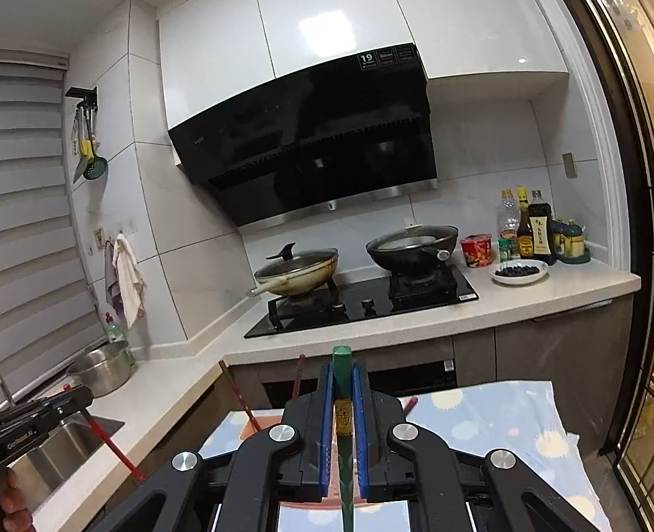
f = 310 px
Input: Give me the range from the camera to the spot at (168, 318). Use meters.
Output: The camera is 0.951 m from the spot at (168, 318).
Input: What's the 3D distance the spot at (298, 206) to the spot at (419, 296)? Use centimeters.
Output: Estimated: 62.8 cm.
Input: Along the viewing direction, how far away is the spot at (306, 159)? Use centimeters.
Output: Around 114.6 cm.
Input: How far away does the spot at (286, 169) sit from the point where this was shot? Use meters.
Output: The depth is 1.179 m.
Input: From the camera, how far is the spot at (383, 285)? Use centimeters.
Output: It's 118.1 cm away.
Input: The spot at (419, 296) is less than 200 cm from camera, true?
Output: yes
